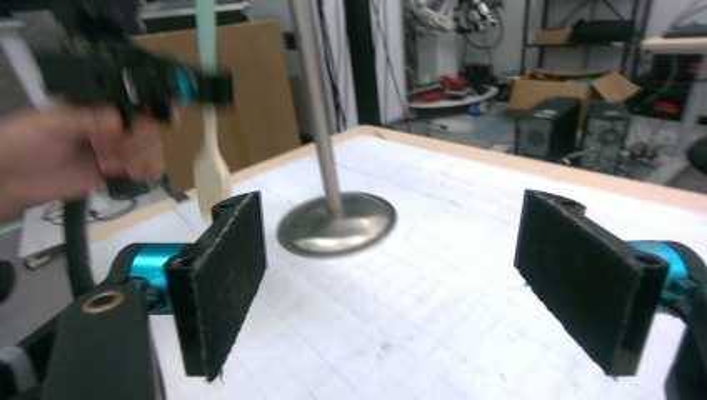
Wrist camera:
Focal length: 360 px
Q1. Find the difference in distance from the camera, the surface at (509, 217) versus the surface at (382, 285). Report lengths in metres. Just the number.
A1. 0.074

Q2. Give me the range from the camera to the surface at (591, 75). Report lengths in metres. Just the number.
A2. 2.607

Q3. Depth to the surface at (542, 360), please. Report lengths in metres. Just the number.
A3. 0.251

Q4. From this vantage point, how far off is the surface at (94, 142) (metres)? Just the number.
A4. 0.249

